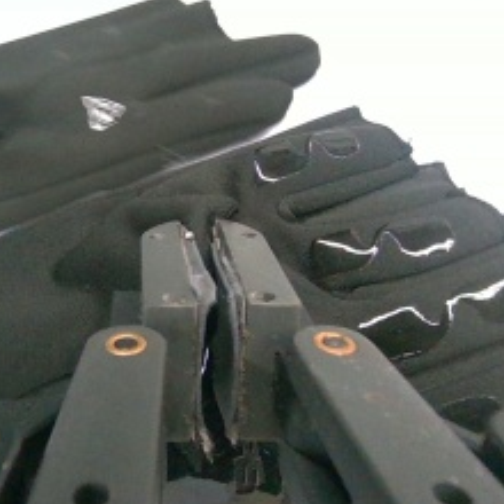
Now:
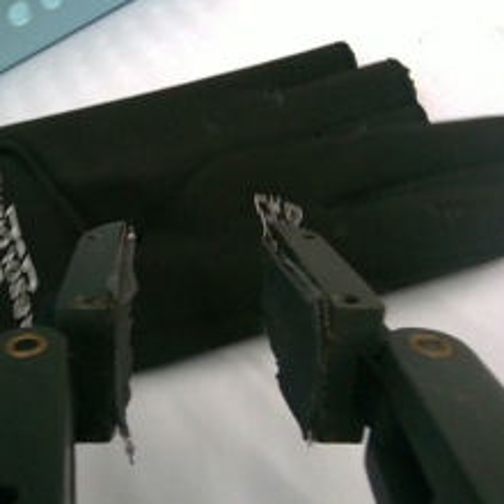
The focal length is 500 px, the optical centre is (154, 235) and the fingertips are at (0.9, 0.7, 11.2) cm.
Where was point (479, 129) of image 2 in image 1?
[259, 42]
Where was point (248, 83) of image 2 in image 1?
[97, 24]
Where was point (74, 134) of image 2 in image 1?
out of view
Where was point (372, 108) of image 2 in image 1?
[185, 33]
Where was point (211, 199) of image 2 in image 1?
[56, 102]
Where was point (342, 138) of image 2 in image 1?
[156, 54]
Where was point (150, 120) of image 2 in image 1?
[18, 53]
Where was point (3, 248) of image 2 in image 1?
out of view
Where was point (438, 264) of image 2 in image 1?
[212, 133]
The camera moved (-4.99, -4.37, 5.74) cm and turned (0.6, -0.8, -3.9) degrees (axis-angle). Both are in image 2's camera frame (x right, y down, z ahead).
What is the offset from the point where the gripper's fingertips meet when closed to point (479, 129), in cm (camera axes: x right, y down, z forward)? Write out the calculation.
Match in image 1: (259, 42)
Lens distortion: small
Without the rotation = (259, 42) rotated by (-0.6, 0.8, 3.9) degrees = (279, 55)
Shift in x = 279 - 479 = -200 px
Pixels from centre = 279 - 154 = 125 px
Depth = (focal length * move right - pixels from centre * move ahead) / shift = (500 * (-4.99) - 125 * 5.74) / (-200) = (-2495 - 717.5) / (-200) = -3212.5 / (-200) = 16.1 cm
Right of the camera ~ 10.6 cm
Down from the camera ~ -3.5 cm
Offset = (right, down, depth) - fingertips = (10.6, -3.5, 16.1) - (0.9, 0.7, 11.2) = (9.7, -4.2, 4.9) cm
If I closed now, would that point be between the fingertips? no
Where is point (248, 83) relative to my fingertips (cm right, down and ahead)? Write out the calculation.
Match in image 1: (97, 24)
Lens distortion: small
Without the rotation = (97, 24) rotated by (-0.6, 0.8, 3.9) degrees = (119, 27)
Shift in x = 119 - 248 = -129 px
Pixels from centre = 119 - 154 = -35 px
Depth = (focal length * move right - pixels from centre * move ahead) / shift = (500 * (-4.99) - (-35) * 5.74) / (-129) = (-2495 - (-200.9)) / (-129) = -2294.1 / (-129) = 17.8 cm
Right of the camera = (x - centre x) * depth / focal length = (248 - 154) * 17.8 / 500 = 3.3 cm
Down from the camera = (y - centre y) * depth / focal length = (83 - 235) * 17.8 / 500 = -5.4 cm
Offset = (right, down, depth) - fingertips = (3.3, -5.4, 17.8) - (0.9, 0.7, 11.2) = (2.4, -6.1, 6.6) cm
If I closed now, would that point be between the fingertips? no
